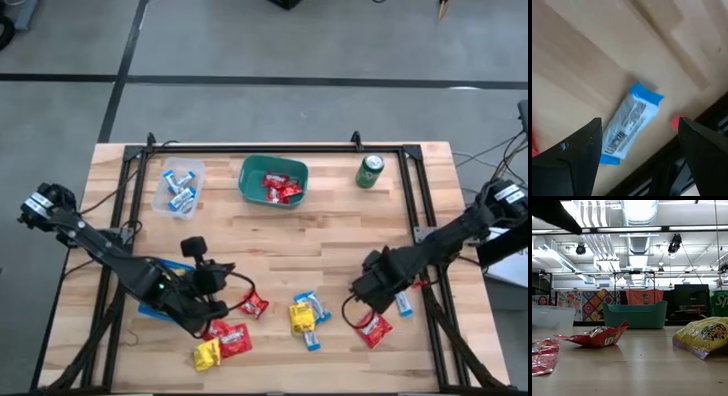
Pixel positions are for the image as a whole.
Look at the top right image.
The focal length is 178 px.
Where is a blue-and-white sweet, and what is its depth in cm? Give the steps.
Pixel: (627, 125)
Opposite edges: (612, 117), (638, 134)
Apparent size = sqrt((638 - 612)^2 + (134 - 117)^2) = 31 px
True size ≈ 3.0 cm
Distance = focal length * true size / apparent size = 178 * 3.0 / 31 = 17.2 cm
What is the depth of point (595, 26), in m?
0.122
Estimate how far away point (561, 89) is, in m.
0.141
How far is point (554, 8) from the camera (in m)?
0.111
